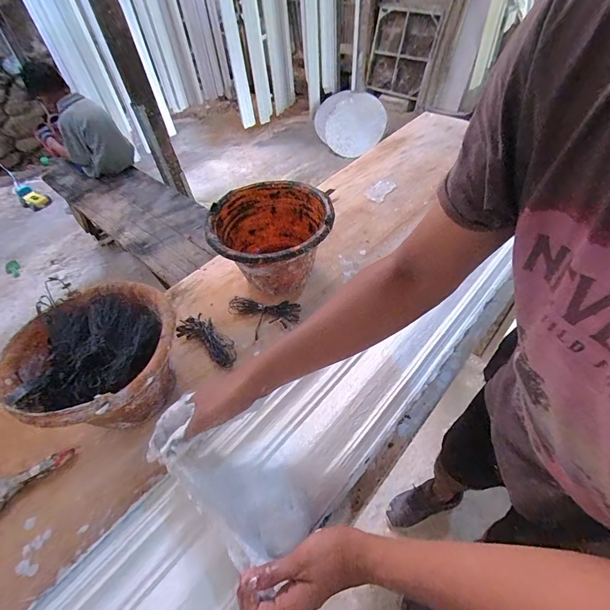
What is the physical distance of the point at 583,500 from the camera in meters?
0.35

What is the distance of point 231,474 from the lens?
0.47 m

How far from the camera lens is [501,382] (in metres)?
0.54

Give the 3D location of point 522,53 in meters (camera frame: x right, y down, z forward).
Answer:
(0.139, -0.160, 0.219)

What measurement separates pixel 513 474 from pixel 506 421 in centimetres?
7.5

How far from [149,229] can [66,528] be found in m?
1.14

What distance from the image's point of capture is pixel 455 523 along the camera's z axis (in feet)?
3.75

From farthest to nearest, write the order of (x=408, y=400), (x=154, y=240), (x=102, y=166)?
(x=102, y=166)
(x=154, y=240)
(x=408, y=400)

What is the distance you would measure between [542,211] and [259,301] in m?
0.60

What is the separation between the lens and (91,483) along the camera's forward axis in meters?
0.55

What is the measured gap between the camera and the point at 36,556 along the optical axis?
1.603ft

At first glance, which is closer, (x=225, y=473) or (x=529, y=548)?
(x=529, y=548)

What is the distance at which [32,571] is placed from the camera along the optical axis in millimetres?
477

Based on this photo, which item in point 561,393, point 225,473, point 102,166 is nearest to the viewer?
point 561,393

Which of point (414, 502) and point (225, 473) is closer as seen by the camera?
point (225, 473)

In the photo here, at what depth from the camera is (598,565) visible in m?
0.28

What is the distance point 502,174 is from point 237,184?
8.619ft

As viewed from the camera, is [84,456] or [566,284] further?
[84,456]

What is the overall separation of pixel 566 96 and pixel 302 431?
0.46 meters

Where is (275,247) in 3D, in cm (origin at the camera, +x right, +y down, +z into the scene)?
(-7.5, -14.3, 85.9)

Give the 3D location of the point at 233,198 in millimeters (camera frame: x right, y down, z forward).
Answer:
(-158, -236, 760)

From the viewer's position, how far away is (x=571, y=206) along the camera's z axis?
229mm

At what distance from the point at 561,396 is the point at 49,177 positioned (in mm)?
2339
